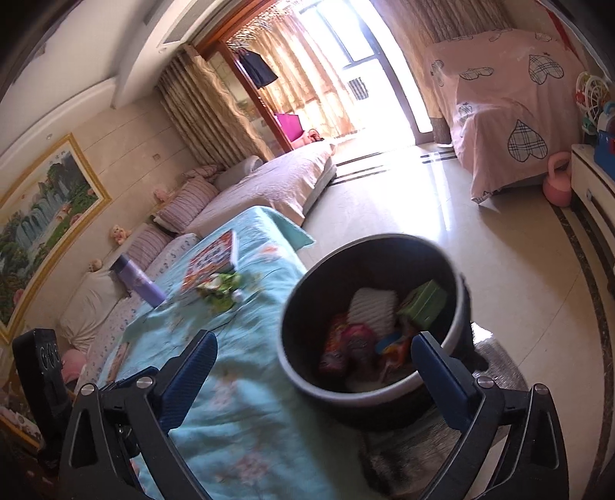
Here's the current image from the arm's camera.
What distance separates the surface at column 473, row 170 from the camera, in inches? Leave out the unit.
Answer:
33.5
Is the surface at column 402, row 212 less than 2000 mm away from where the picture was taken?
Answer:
yep
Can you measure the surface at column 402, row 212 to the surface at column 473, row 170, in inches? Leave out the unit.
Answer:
18.8
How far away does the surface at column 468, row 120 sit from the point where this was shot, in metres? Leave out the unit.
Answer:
0.709
